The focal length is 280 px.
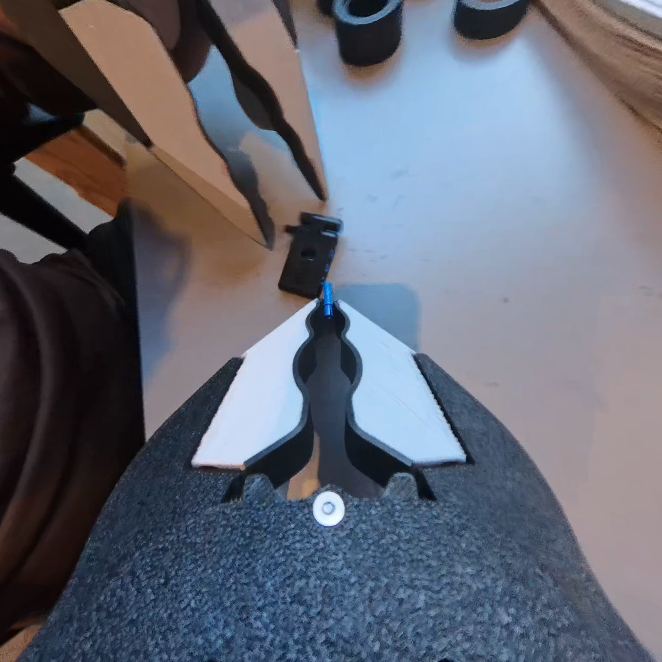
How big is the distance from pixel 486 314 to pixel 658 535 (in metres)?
0.107

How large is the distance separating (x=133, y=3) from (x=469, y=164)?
167 millimetres

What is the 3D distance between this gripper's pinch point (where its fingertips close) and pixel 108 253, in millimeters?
311

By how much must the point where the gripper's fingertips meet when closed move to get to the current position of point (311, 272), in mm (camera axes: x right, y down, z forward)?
(-11, -19, 5)

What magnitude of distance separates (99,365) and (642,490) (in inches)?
13.60

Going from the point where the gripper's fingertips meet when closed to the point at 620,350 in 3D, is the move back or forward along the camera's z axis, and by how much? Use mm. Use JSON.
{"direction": "back", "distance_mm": 28}

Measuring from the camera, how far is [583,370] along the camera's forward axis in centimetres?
12.6

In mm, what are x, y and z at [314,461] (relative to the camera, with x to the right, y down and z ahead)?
(-8, 66, 141)

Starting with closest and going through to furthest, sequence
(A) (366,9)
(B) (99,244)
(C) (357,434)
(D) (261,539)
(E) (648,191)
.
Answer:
(D) (261,539) → (C) (357,434) → (E) (648,191) → (A) (366,9) → (B) (99,244)

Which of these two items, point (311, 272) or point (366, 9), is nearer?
point (311, 272)

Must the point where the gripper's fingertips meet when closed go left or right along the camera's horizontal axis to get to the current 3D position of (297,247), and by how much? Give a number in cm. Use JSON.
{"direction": "left", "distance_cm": 1.9}

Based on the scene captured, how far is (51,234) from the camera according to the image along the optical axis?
41.3 centimetres

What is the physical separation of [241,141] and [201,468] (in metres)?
0.212

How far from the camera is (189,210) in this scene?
0.191m

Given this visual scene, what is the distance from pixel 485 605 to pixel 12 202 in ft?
1.871

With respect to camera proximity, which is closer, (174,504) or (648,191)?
(174,504)

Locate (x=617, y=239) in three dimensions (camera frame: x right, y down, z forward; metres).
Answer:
(0.139, -0.044, 0.134)

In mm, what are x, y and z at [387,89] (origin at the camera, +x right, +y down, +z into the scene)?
(36, -155, 179)

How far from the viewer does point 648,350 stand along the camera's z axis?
4.84 inches

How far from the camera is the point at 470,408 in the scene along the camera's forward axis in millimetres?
77

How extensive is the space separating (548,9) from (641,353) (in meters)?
0.202

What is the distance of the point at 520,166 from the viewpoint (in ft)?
0.496

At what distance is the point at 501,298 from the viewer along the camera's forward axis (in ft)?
0.458

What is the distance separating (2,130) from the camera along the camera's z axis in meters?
0.265

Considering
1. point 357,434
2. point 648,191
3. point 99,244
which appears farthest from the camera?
point 99,244

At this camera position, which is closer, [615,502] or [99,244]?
[615,502]

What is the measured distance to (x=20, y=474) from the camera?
17.6 centimetres
